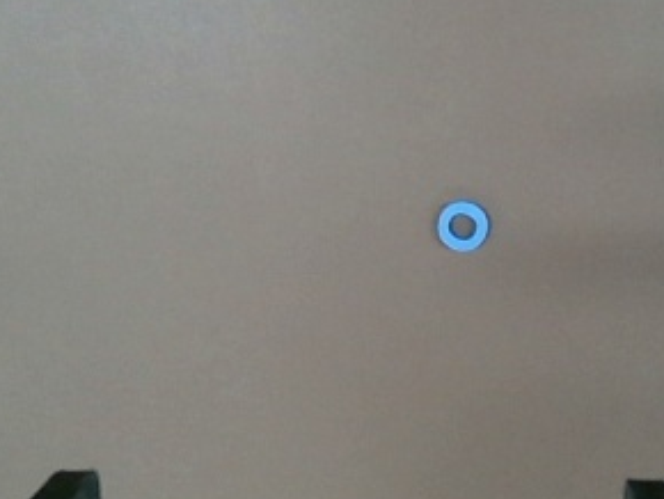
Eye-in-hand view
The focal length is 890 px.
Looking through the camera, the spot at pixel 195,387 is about 627 millimetres away.
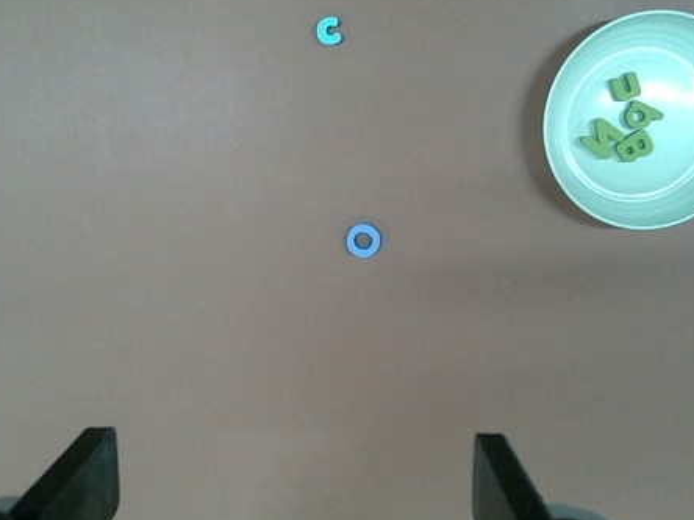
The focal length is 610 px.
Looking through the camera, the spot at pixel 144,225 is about 599 millimetres away.
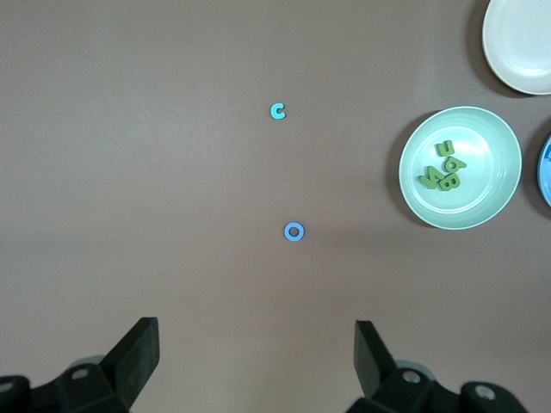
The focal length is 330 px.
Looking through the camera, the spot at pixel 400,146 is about 552 millimetres away.
